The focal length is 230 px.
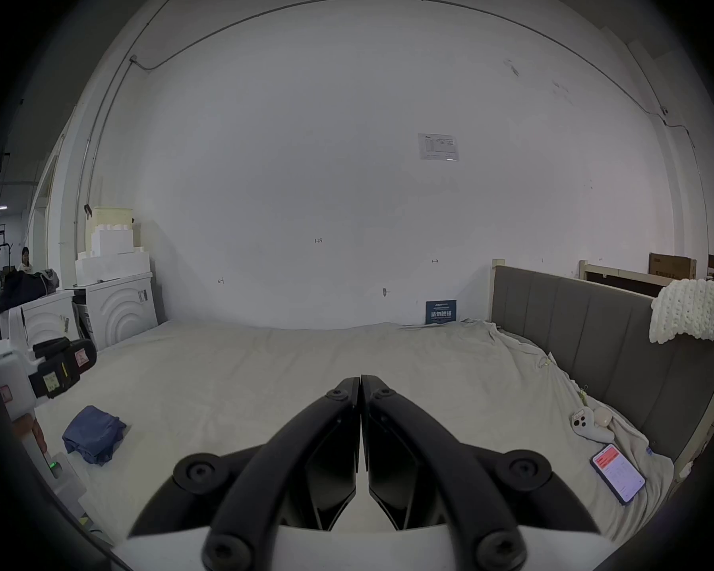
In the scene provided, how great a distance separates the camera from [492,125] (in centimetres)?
98.5

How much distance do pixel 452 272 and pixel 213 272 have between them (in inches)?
55.90

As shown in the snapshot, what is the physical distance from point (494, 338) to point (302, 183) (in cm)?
120.2

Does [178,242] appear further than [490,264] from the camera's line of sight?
Yes

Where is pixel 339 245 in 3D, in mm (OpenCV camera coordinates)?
(-94, -209, 1171)

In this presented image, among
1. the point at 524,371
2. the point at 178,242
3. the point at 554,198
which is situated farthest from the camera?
the point at 178,242

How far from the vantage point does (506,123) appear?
970mm

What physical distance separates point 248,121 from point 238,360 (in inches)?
53.69

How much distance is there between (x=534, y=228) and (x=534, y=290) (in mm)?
669

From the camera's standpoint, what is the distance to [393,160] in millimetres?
1076

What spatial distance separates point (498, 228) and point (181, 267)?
2.03m

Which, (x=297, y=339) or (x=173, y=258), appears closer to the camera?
(x=297, y=339)

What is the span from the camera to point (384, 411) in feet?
0.24

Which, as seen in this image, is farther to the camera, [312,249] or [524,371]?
[312,249]

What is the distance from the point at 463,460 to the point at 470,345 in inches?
35.59

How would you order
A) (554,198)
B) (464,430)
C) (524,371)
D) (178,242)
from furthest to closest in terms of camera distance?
1. (178,242)
2. (554,198)
3. (524,371)
4. (464,430)

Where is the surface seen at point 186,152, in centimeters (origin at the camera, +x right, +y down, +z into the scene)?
(-120.7, -92.0, 110.8)

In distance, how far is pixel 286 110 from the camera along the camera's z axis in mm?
1043

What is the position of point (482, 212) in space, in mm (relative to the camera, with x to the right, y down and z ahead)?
(700, -408, 1092)

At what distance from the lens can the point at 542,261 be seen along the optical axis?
1107 mm

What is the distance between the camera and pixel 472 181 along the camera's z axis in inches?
41.96

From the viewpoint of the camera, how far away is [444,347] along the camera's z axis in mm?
842

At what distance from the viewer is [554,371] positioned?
484mm
